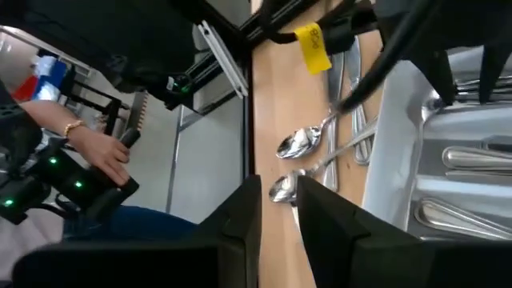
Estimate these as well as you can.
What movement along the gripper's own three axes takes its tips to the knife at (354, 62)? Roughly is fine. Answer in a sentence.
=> Head 12 cm to the right, 4 cm up and 25 cm forward.
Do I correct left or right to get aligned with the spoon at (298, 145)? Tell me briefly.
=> right
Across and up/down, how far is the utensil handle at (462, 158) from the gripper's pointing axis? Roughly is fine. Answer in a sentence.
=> The sideways and vertical offset from the gripper's axis to the utensil handle at (462, 158) is 16 cm to the right and 3 cm down.
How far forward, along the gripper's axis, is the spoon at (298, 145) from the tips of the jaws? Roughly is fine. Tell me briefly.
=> Something like 21 cm.
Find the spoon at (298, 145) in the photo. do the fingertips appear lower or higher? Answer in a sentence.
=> The fingertips are lower in the photo.
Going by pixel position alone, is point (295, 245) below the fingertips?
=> Yes.
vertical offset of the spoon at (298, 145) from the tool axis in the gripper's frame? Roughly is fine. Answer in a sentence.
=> For the arm to point straight at the spoon at (298, 145), its up/down shift in the gripper's frame is 6 cm down.
